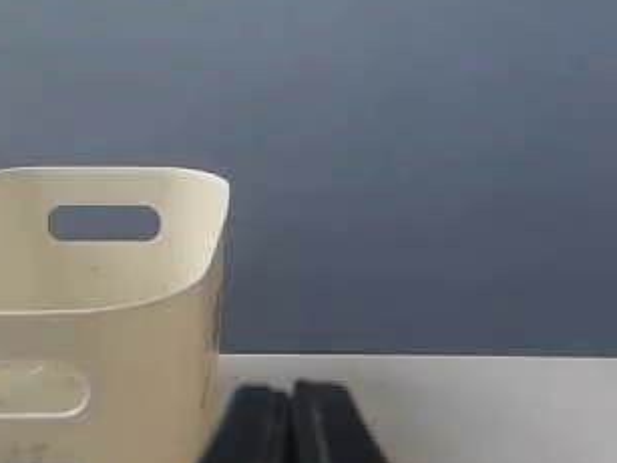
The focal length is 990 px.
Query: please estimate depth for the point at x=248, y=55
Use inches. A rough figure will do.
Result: 37
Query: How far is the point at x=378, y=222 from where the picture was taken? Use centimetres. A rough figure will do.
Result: 97
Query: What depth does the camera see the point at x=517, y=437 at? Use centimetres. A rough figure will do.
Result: 61
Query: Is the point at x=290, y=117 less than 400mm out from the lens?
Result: No
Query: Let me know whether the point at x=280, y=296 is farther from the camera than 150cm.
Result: No
